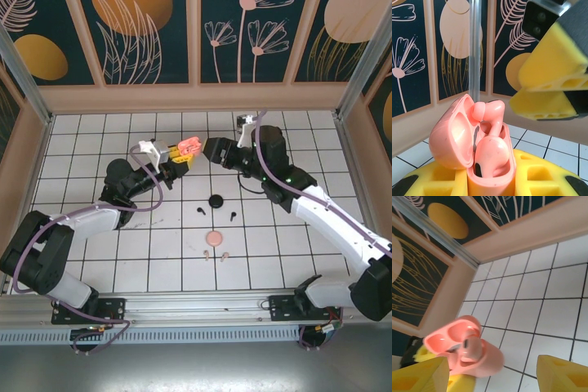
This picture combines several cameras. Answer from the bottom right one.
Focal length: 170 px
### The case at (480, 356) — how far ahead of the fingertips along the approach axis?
Approx. 1.0 in.

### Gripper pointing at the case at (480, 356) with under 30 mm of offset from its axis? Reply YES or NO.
YES.

